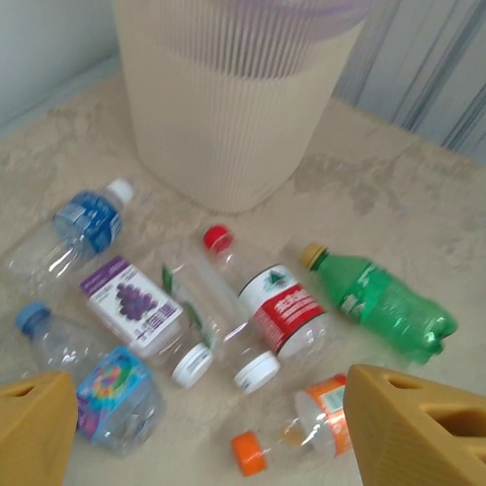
Q1. Between the claim that the grape-labelled bottle located at (137,304) is further left than the orange-capped bottle located at (314,425) and the claim that the orange-capped bottle located at (314,425) is further left than the grape-labelled bottle located at (137,304), which is correct, the second claim or the first claim? Answer in JSON.
A1. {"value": "the first claim"}

Q2. Which side of the grape-labelled bottle located at (137,304), left or right as the camera sees it, would you poke so that it slides closer to the red-labelled bottle located at (278,299)? Answer in JSON.
A2. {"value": "left"}

Q3. In a y-up frame laid over the photo, is the y component of the offset vector from the grape-labelled bottle located at (137,304) toward the orange-capped bottle located at (314,425) positive or negative? Answer in JSON.
A3. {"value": "negative"}

Q4. Measuring in pixels up from the bottom edge of the photo, is the red-labelled bottle located at (278,299) at a greater height than the orange-capped bottle located at (314,425)? Answer in JSON.
A4. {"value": "yes"}

